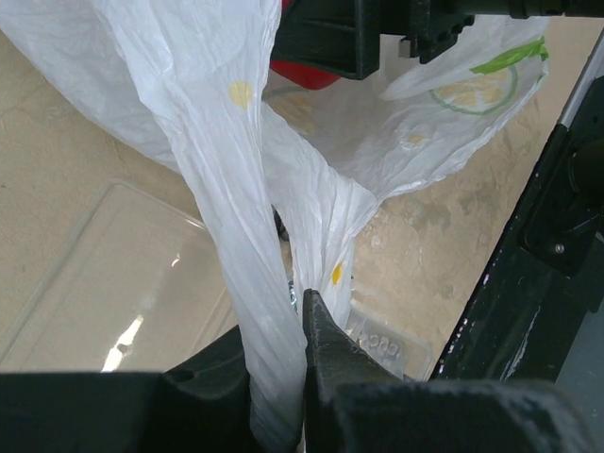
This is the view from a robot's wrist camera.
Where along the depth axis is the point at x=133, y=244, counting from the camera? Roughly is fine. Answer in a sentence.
I'd estimate 30 centimetres.
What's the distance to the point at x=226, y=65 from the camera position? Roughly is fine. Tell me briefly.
Close to 13 centimetres.
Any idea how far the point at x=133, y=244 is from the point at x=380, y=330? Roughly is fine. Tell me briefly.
20 centimetres or so.
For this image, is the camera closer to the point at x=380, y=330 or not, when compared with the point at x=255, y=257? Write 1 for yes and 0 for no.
0
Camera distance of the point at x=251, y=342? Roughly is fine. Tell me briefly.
9 centimetres or so.
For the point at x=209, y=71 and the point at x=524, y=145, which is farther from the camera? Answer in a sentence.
The point at x=524, y=145 is further.
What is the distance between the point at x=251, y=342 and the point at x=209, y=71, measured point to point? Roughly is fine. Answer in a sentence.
That's roughly 9 centimetres.
